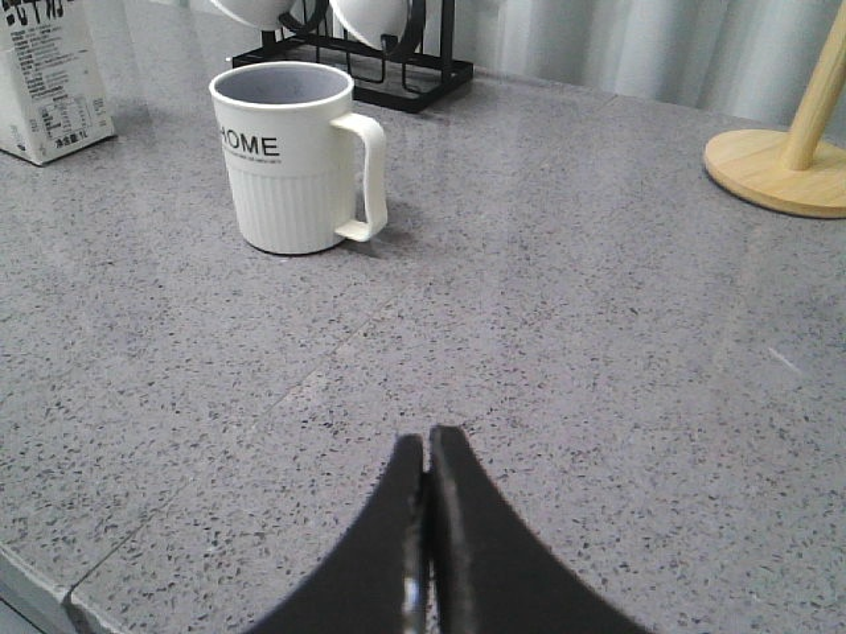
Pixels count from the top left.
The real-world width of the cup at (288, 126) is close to 9.3 centimetres.
